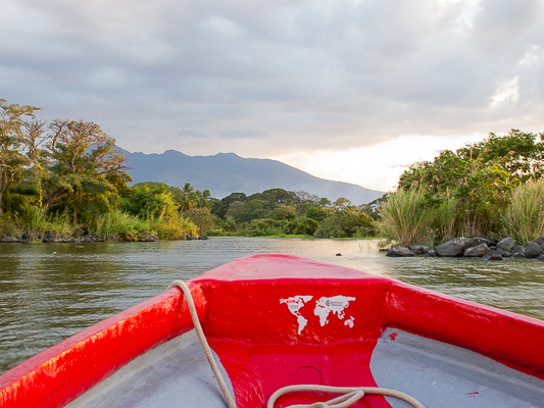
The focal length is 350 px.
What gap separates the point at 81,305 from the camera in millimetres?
3113

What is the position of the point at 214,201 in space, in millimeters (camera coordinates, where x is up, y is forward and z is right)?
(425, 61071, -9980)

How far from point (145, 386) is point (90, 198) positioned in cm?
2206

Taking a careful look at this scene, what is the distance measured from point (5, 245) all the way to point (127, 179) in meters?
11.6

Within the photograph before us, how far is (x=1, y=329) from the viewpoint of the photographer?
2.41m

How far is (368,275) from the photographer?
5.83 ft

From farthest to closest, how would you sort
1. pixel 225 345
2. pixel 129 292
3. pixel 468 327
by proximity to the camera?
pixel 129 292 → pixel 225 345 → pixel 468 327

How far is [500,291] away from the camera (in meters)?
4.07

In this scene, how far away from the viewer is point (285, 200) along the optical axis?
61331 mm

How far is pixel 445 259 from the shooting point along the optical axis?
8162mm

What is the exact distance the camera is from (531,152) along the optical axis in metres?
22.6

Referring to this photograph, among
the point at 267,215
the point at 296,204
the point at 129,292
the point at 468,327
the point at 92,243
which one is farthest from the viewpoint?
the point at 296,204

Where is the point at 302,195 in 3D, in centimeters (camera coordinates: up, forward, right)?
(153, 6344, 542)

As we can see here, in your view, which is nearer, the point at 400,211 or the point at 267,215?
the point at 400,211

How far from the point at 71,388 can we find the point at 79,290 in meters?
3.46

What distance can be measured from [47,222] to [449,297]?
2005 cm

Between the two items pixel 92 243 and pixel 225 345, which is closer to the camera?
pixel 225 345

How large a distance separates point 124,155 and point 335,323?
24183 mm

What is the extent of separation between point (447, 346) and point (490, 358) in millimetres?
170

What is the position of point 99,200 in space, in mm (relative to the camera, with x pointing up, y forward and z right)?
(204, 20432, -10154)

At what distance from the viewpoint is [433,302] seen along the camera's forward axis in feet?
4.84

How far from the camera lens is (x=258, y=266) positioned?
2075 mm

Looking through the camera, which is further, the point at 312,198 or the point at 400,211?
the point at 312,198
